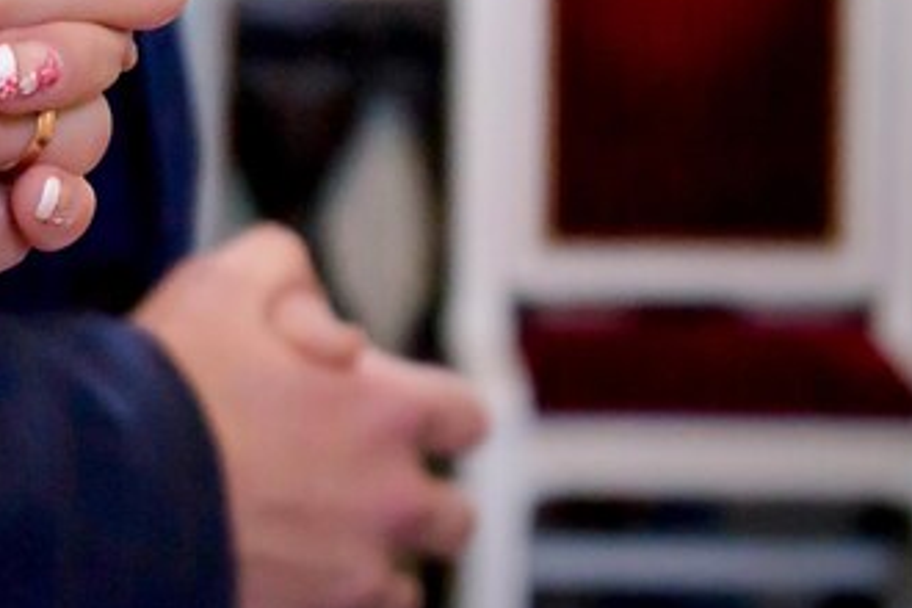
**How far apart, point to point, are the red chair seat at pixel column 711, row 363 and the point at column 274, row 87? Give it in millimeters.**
Approx. 819 millimeters.

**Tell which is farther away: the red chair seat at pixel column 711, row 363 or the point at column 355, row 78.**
The point at column 355, row 78.

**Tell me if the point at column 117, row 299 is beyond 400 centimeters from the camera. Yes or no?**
No.

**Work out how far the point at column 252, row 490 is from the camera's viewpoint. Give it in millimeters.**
Approx. 1549 millimeters.

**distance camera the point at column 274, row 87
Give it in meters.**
Approx. 4.28 meters.

